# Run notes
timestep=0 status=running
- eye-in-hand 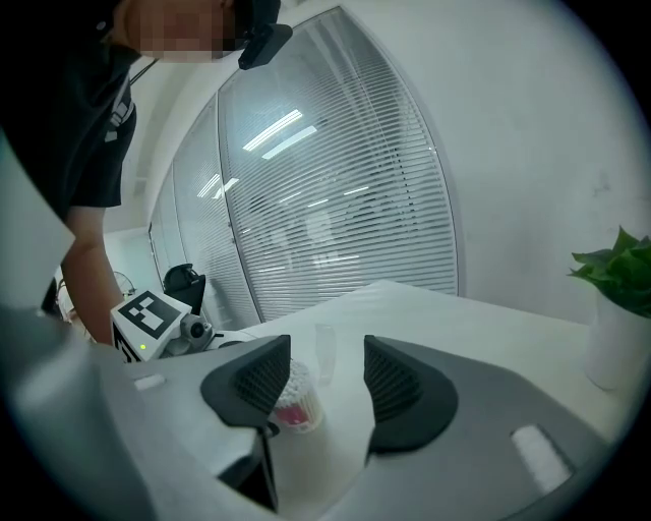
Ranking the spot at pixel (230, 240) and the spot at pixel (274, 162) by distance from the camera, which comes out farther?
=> The spot at pixel (230, 240) sits farther back.
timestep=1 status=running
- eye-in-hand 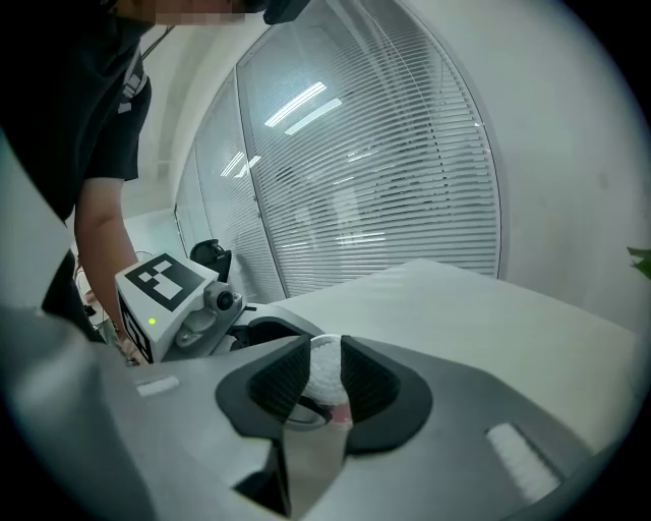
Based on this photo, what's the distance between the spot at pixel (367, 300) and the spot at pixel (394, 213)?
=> They're about 0.381m apart.
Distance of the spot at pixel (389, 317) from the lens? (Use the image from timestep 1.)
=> Estimated at 0.259m.
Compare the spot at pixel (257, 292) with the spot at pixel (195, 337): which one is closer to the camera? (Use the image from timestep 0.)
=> The spot at pixel (195, 337) is closer to the camera.
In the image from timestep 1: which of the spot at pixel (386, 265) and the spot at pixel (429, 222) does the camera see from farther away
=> It's the spot at pixel (386, 265).
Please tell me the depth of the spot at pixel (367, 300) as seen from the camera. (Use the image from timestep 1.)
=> Maybe 0.324m.
